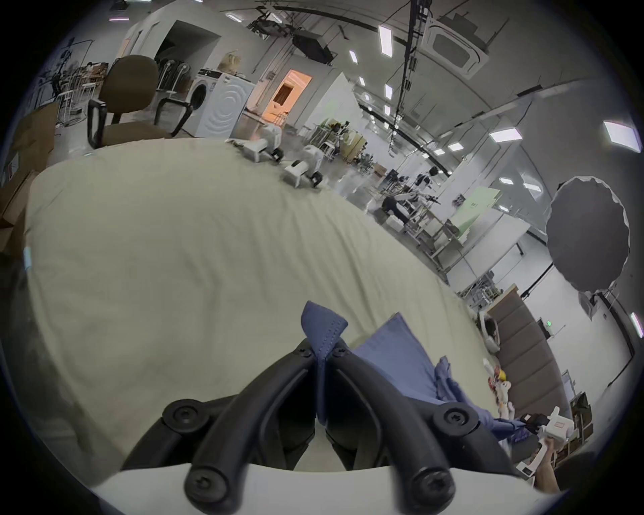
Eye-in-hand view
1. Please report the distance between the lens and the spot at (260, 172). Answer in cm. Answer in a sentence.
Measured from the camera, the spot at (260, 172) is 65.7 centimetres away.
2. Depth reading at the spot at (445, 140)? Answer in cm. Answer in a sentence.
The distance between the camera and the spot at (445, 140) comes out to 556.8 centimetres.
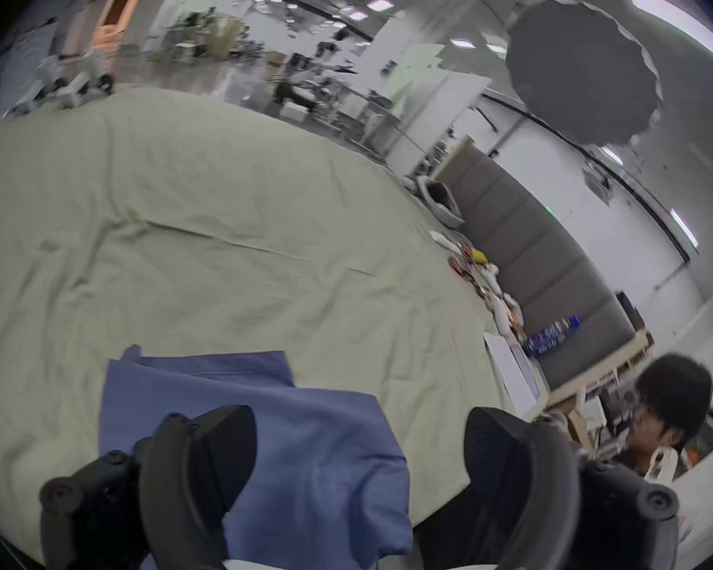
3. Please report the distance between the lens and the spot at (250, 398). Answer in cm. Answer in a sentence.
Measured from the camera, the spot at (250, 398) is 19.0 centimetres away.
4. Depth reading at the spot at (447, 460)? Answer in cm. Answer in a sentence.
The distance between the camera and the spot at (447, 460) comes out to 25.9 centimetres.
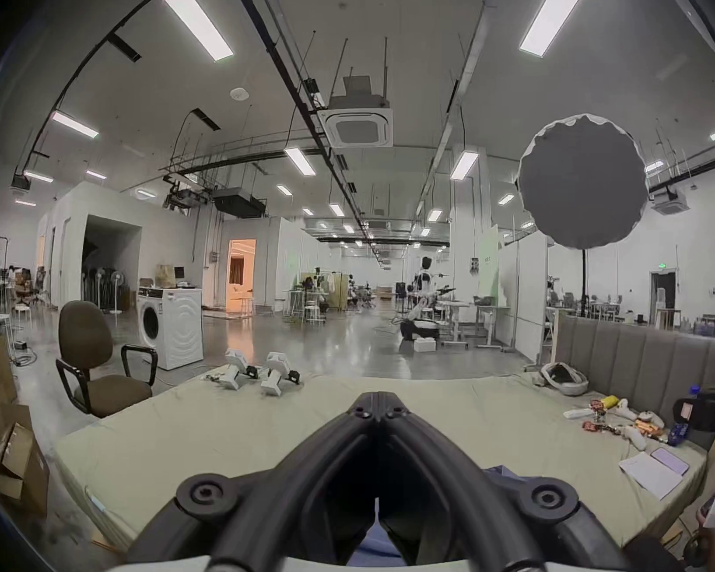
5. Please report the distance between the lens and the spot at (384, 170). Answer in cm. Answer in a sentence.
Measured from the camera, the spot at (384, 170) is 768.3 centimetres away.
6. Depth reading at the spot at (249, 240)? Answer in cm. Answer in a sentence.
The distance between the camera and the spot at (249, 240) comes out to 747.9 centimetres.
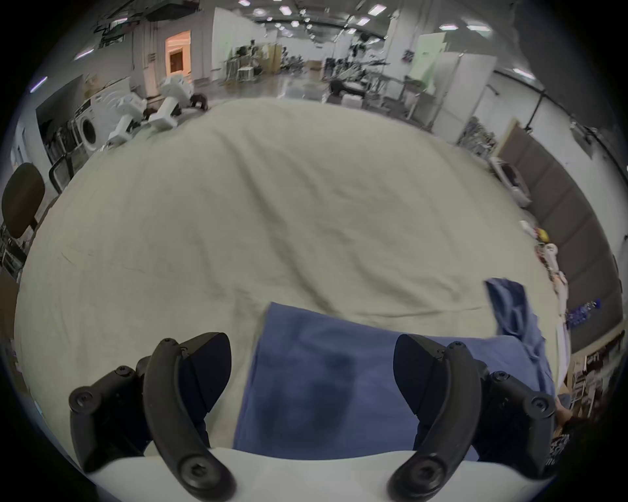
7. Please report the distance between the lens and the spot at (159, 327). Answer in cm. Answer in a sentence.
Measured from the camera, the spot at (159, 327) is 11.5 centimetres away.
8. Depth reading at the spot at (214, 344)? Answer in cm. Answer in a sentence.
The distance between the camera and the spot at (214, 344) comes out to 8.0 centimetres.
